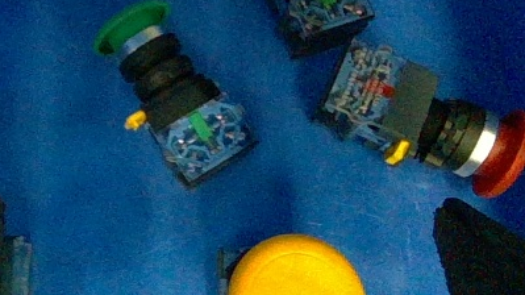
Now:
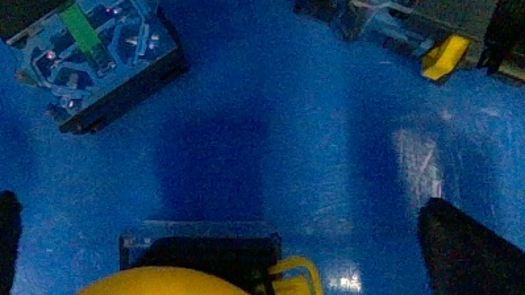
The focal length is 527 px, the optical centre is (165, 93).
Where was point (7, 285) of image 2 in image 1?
on the gripper
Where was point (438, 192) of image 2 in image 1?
[396, 231]
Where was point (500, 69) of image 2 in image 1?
[426, 159]
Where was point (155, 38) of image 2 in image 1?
[243, 134]
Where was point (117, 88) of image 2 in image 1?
[222, 161]
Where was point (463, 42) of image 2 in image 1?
[407, 144]
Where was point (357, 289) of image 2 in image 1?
hidden
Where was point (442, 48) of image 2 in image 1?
[396, 146]
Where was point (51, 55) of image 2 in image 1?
[182, 141]
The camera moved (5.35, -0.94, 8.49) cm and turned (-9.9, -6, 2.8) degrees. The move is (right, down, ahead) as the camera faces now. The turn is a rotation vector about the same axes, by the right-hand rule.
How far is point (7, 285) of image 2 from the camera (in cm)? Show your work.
Match in image 1: it moves with the camera, so can't triangulate
Depth: about 9.5 cm
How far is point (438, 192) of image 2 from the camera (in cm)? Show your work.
Match in image 1: (396, 231)
Lens distortion: small
With the camera's turn undone = (396, 231) rotated by (9.9, 6, -2.8) degrees = (462, 129)
Disparity in y = 129 - 192 = -63 px
Pixels from centre = 129 - 93 = 36 px
Depth = (focal length * move down - pixels from centre * move ahead) / disparity = (527 * (-0.94) - 36 * 8.49) / (-63) = (-495.38 - 305.64) / (-63) = -801.02 / (-63) = 12.7 cm
